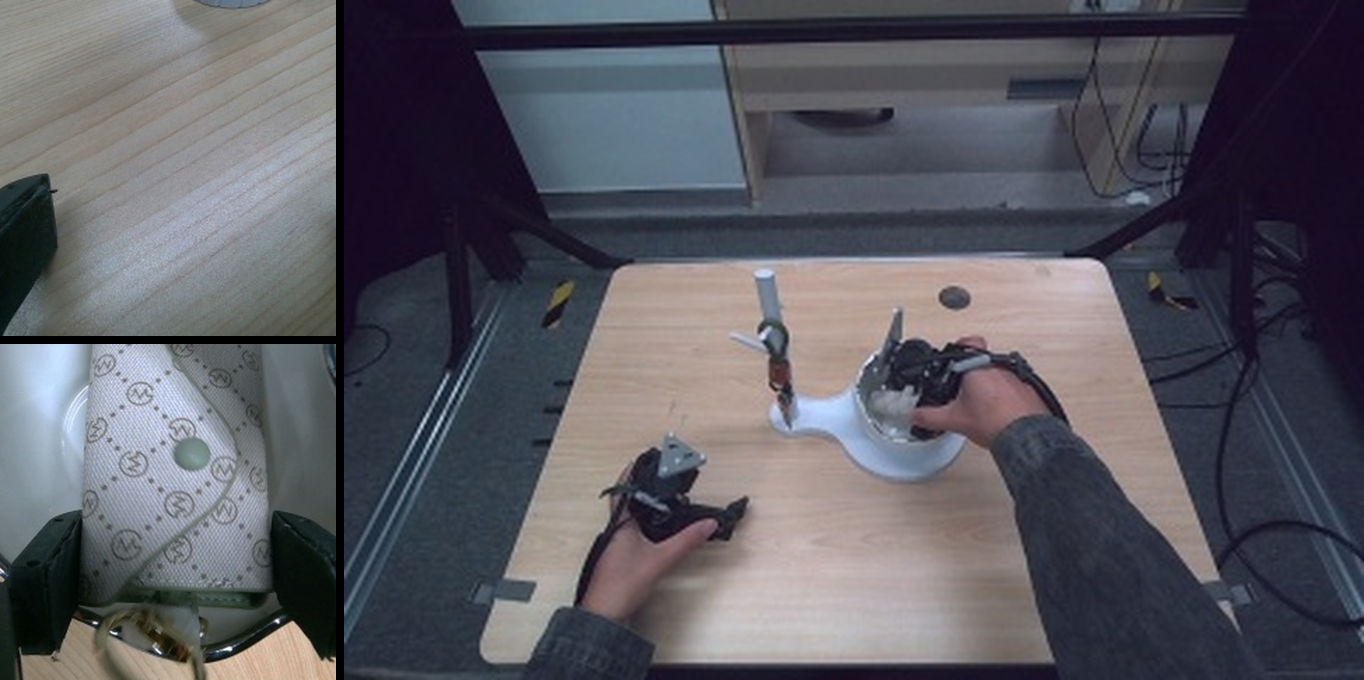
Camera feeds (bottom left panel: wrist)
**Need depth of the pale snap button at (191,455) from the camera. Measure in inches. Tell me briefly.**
Close to 3.2 inches.

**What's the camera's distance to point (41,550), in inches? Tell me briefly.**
Roughly 2.7 inches.

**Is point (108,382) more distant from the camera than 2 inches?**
yes

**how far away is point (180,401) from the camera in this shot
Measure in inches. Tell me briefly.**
Roughly 3.3 inches from the viewpoint.

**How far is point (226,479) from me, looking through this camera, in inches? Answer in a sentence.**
I'd estimate 3.2 inches.

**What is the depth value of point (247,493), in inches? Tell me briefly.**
About 3.3 inches.

